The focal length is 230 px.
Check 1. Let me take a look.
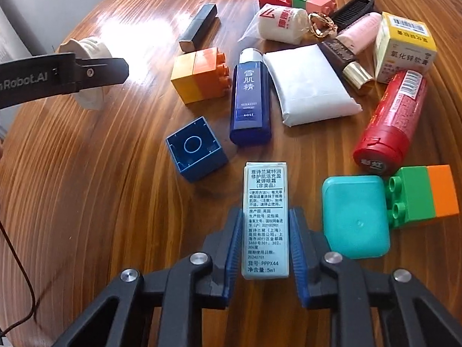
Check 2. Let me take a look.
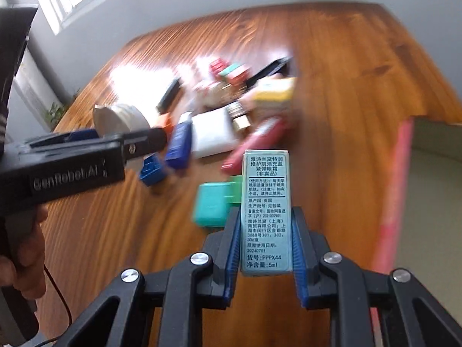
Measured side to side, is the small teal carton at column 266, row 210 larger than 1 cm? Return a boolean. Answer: True
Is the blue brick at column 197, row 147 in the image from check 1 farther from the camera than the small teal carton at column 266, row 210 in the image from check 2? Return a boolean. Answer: True
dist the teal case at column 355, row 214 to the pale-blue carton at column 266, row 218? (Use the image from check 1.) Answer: ~5.1 cm.
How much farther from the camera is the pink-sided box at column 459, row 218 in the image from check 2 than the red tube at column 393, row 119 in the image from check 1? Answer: 5.1 cm.
